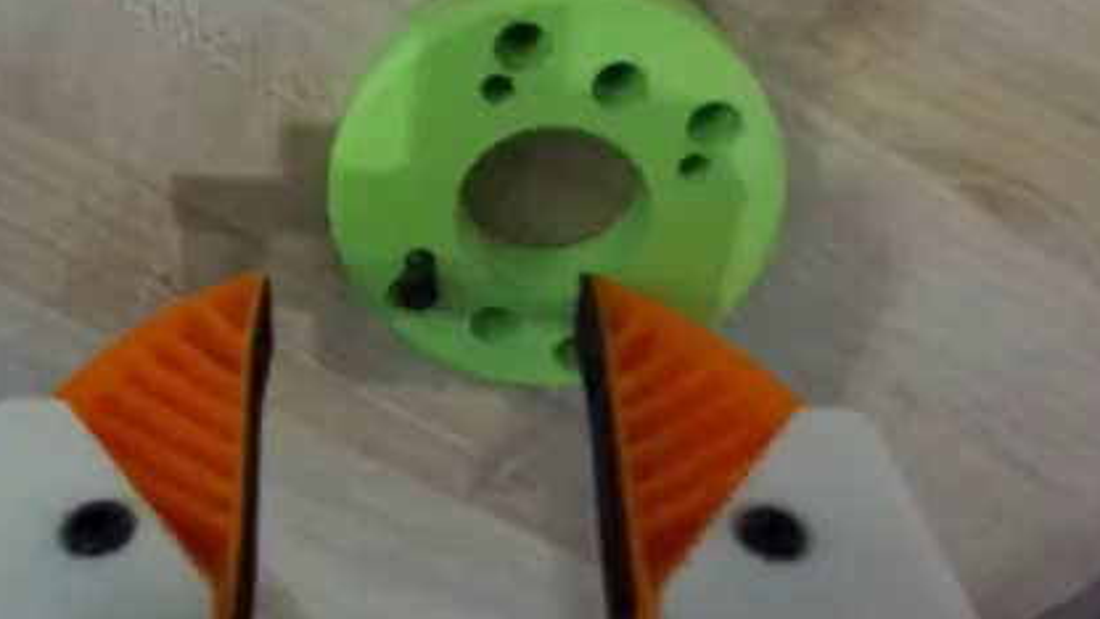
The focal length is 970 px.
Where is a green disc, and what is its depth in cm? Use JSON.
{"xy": [553, 46], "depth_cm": 17.2}
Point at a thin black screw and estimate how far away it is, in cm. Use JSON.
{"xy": [419, 279], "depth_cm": 19.7}
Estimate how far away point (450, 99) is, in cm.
17.8
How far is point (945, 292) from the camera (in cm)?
21.8
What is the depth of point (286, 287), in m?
0.227
